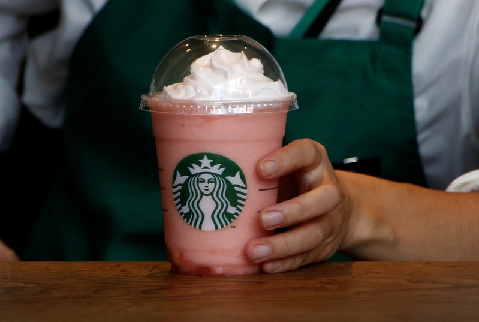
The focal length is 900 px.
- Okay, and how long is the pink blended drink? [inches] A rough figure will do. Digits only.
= 6
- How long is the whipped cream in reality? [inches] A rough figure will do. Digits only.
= 3
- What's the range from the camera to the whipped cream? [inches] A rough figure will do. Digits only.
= 23
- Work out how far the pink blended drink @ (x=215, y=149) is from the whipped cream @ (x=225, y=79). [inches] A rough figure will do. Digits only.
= 2
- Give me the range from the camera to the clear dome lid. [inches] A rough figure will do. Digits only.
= 23
